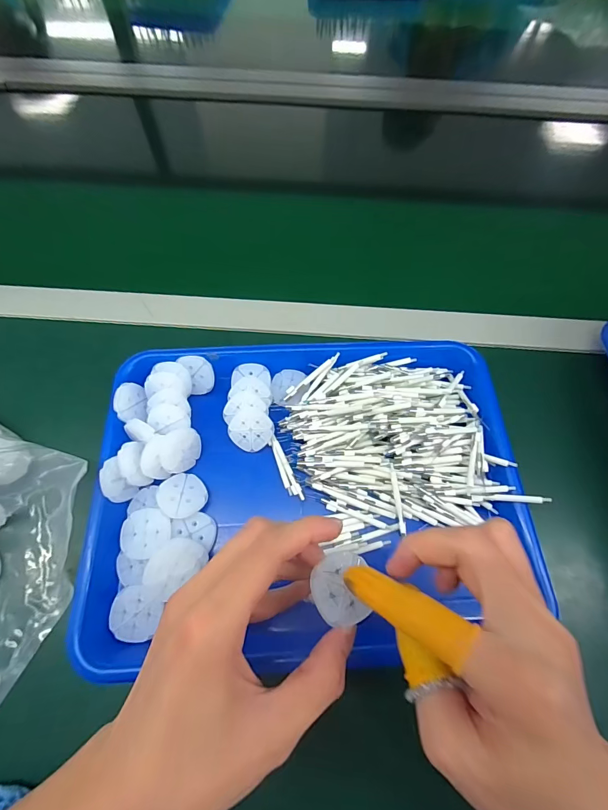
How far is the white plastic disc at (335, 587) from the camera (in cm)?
20.2
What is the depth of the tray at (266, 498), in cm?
29.3
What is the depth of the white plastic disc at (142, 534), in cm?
27.8
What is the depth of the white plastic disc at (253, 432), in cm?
31.3
